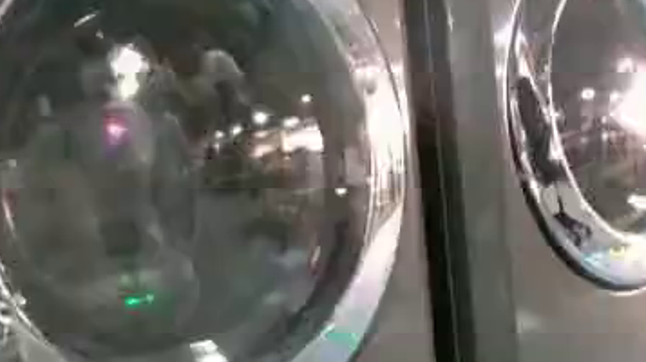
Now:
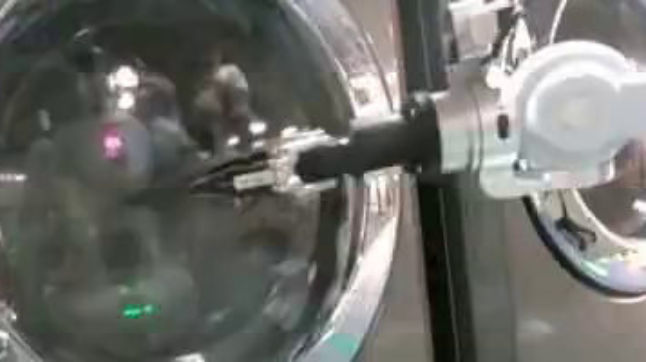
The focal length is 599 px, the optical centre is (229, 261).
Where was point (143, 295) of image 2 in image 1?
[145, 284]
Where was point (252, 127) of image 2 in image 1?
[255, 116]
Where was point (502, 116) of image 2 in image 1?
moved
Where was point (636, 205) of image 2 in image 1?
[631, 200]
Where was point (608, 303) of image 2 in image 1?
[605, 295]
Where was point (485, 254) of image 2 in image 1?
[486, 246]
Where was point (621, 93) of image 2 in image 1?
moved
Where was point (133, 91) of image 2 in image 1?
[135, 77]
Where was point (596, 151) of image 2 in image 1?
moved
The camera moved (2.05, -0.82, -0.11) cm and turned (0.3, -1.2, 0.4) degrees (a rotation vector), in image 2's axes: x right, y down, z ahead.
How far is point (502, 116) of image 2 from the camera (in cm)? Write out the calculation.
Match in image 1: it moved, so can't triangulate
Depth ≈ 45.4 cm
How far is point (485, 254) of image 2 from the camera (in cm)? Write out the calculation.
Match in image 1: (486, 246)
Lens distortion: small
With the camera's turn undone = (486, 246) rotated by (-0.3, 1.2, -0.4) degrees = (501, 247)
Parallax in x = 501 - 485 = 16 px
Pixels from centre = 501 - 229 = 272 px
Depth = (focal length · move right - pixels from centre · move ahead) / parallax = (599 · 2.05 - 272 · (-0.11)) / 16 = (1227.95 - (-29.92)) / 16 = 1257.87 / 16 = 78.6 cm
